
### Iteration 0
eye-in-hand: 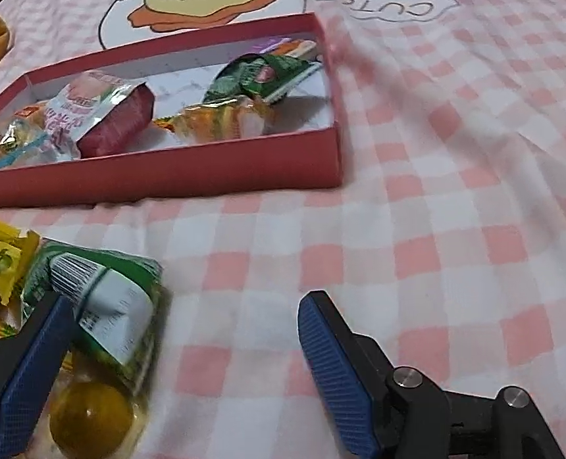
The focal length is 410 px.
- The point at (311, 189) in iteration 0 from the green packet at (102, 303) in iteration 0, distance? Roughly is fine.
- Approx. 104 millimetres

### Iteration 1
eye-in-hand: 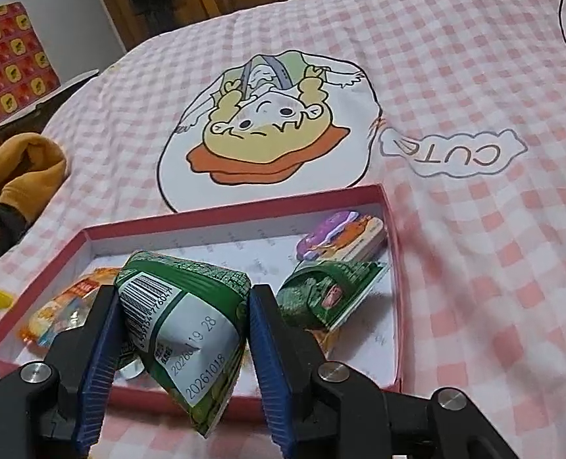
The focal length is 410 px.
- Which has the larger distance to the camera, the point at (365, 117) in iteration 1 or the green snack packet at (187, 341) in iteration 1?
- The point at (365, 117) in iteration 1
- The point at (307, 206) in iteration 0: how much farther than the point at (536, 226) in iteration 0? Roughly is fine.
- Approx. 37 millimetres
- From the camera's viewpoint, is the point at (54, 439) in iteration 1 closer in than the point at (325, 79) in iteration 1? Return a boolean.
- True
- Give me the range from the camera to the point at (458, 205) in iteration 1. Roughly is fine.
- Approx. 285 millimetres
